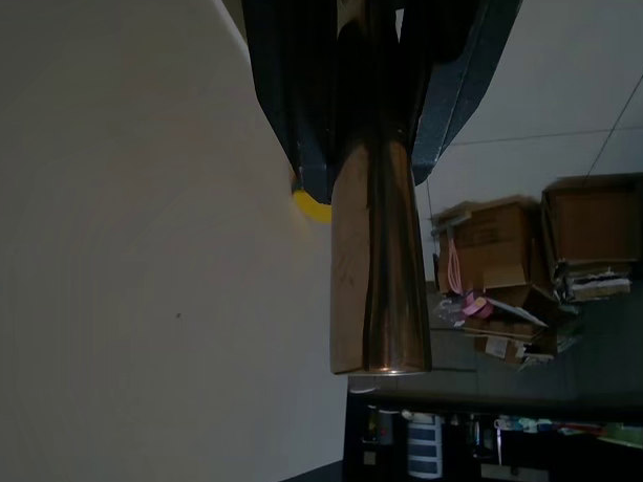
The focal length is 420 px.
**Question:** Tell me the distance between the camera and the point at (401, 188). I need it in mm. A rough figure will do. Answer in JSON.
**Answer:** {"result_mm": 69}

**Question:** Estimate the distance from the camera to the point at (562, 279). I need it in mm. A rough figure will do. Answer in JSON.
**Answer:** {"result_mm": 1357}

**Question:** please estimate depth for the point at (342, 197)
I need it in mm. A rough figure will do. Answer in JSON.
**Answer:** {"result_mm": 73}

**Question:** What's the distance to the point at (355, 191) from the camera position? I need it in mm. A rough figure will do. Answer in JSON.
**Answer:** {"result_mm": 71}

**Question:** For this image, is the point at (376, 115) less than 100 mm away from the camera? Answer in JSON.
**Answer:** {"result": true}

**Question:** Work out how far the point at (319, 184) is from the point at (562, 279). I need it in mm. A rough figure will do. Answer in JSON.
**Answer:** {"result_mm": 1509}

